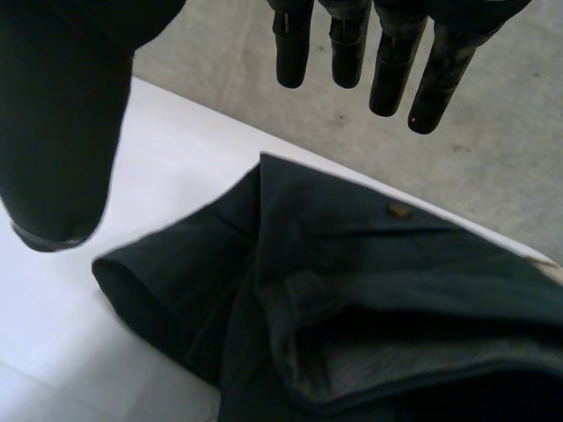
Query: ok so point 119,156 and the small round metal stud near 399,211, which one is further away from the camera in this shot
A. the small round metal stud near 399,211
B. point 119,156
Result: B. point 119,156
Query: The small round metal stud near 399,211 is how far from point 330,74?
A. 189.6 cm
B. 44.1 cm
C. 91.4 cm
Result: B. 44.1 cm
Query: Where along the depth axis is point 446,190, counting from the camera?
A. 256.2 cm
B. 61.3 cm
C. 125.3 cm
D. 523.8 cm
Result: B. 61.3 cm
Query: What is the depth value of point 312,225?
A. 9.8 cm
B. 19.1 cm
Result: B. 19.1 cm
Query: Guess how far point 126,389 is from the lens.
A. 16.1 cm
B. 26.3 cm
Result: A. 16.1 cm
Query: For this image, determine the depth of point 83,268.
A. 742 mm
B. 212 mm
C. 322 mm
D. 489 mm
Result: B. 212 mm
